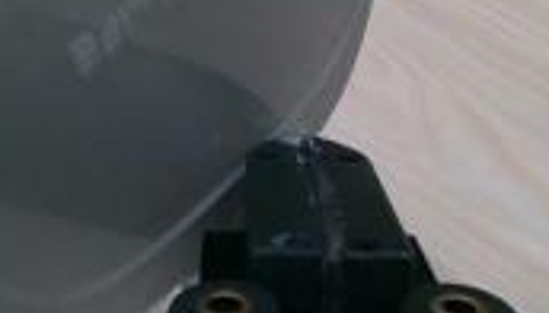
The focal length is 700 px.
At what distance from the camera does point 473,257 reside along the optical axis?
207mm

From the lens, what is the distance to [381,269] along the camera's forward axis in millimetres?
78

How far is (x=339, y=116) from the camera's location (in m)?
0.25

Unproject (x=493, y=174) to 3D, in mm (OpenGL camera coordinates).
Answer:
(69, -5, -226)

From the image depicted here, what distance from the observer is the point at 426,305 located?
0.07m

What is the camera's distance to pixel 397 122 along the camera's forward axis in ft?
0.80

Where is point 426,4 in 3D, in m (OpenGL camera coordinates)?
(0.060, 0.061, -0.281)

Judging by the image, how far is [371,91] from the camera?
0.25 meters

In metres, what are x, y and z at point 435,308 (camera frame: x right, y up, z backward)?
(0.016, -0.016, -0.073)

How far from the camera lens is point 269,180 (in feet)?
0.31

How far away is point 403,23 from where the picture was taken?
0.28 metres

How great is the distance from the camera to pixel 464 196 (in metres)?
0.22
